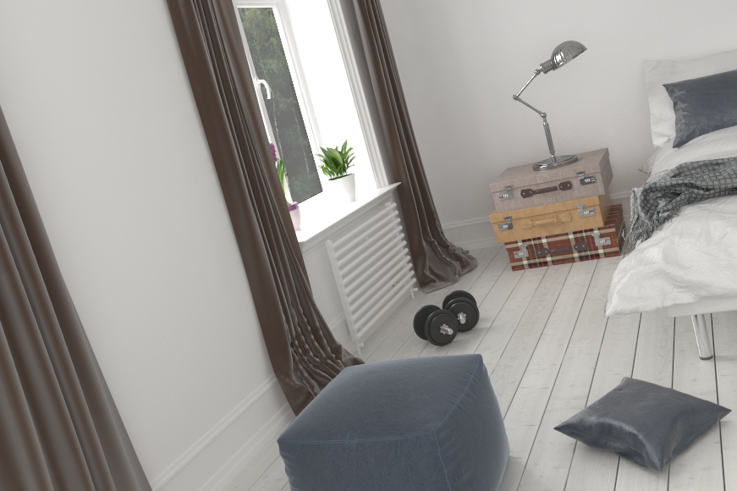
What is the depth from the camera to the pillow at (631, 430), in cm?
236.0
